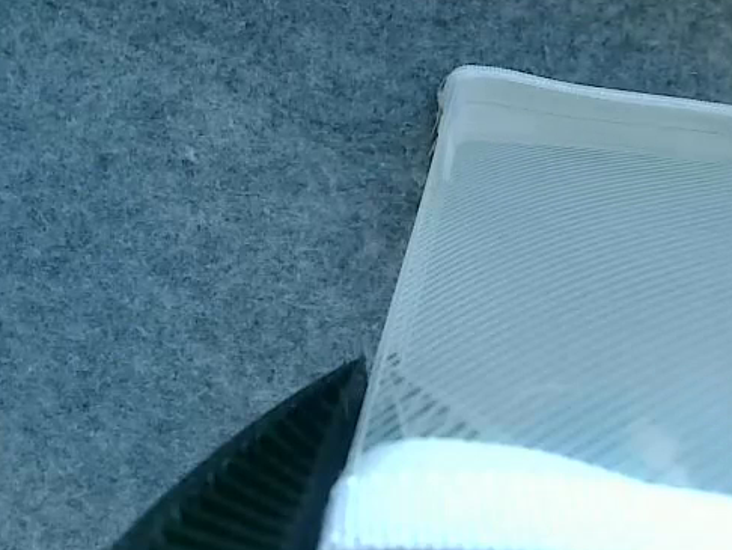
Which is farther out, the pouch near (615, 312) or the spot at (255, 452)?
Of the two, the pouch near (615, 312) and the spot at (255, 452), the farther is the pouch near (615, 312).
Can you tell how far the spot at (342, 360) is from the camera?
The range from the camera to the spot at (342, 360) is 263 mm.
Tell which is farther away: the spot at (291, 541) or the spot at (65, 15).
In terms of distance to the camera, between the spot at (291, 541) and the spot at (65, 15) the larger belongs to the spot at (65, 15).
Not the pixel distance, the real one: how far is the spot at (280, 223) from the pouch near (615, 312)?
The 3D distance between the spot at (280, 223) and the pouch near (615, 312) comes to 127 mm.
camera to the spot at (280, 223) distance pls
By my estimate, the spot at (280, 223) is 262 mm from the camera.
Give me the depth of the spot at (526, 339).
The spot at (526, 339) appears at a camera distance of 239 mm.
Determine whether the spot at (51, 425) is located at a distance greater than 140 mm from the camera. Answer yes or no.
yes
